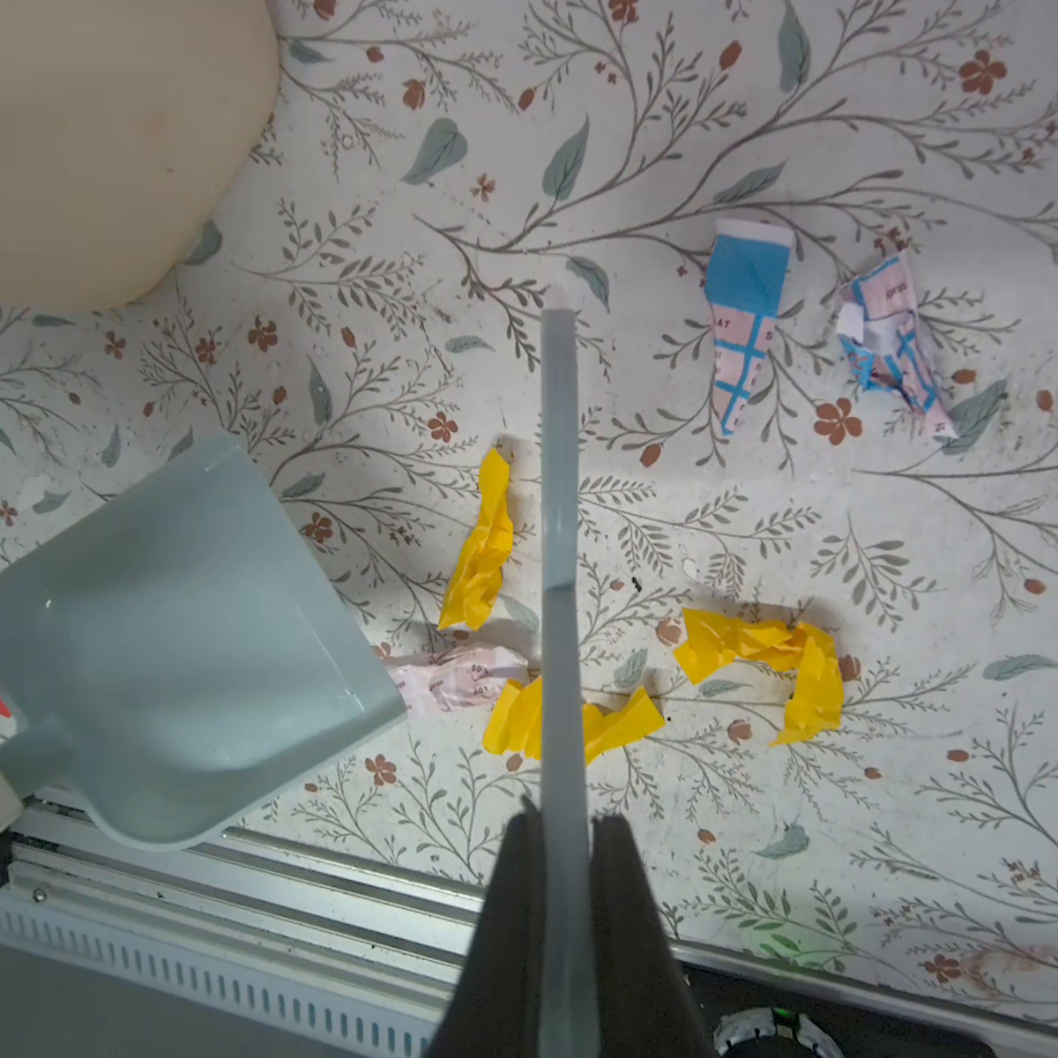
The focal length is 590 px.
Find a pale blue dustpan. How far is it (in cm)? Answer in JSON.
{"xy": [186, 674], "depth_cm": 24.6}
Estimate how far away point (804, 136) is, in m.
0.23
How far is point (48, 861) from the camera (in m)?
0.41
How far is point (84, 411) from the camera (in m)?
0.33
